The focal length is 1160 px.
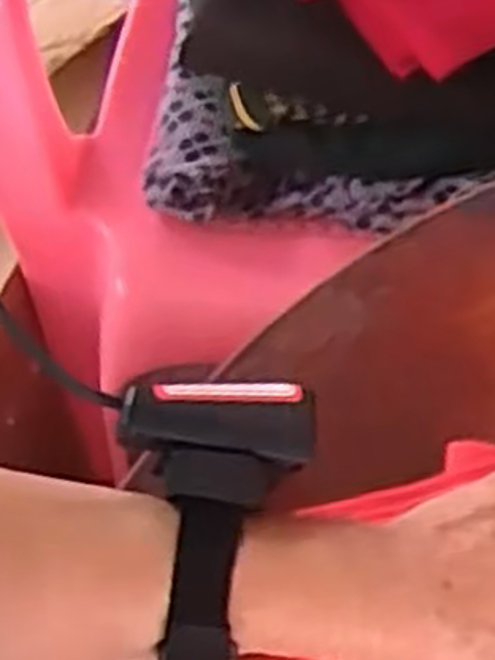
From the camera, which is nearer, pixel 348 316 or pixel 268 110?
pixel 348 316

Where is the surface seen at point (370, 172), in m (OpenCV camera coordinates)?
(0.074, -0.095, 0.694)

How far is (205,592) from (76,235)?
335mm

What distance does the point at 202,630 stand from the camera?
1.334 ft

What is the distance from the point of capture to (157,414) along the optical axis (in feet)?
1.368

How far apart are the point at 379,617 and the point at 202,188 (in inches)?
12.88

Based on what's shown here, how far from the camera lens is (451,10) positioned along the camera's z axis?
0.629 metres

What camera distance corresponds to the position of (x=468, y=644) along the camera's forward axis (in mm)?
405

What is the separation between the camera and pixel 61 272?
2.294 feet

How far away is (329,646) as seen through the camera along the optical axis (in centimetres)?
40.9

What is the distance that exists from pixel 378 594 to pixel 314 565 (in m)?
0.024

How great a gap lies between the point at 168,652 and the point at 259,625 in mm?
35

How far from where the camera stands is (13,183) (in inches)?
25.76

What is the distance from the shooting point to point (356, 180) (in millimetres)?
683

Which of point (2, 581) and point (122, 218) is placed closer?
point (2, 581)

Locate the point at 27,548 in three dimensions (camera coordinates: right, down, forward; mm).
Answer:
(-73, 72, 407)

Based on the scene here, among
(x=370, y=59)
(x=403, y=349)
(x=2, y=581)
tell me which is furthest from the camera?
(x=370, y=59)

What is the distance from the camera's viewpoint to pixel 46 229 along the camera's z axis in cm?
68.5

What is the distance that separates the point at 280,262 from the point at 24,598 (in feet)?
1.097

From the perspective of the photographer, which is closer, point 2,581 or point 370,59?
point 2,581

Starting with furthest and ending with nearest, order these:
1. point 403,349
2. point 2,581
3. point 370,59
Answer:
point 370,59
point 403,349
point 2,581

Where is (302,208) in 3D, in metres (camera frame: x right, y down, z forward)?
(0.033, -0.073, 0.699)

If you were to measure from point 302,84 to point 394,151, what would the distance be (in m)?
0.072
